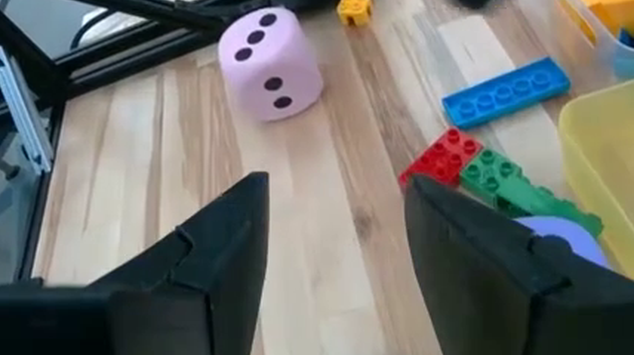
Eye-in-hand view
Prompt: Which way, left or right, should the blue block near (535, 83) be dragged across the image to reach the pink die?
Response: left

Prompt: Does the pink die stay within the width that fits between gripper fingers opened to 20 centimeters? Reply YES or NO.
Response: YES

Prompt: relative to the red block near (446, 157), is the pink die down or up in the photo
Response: up

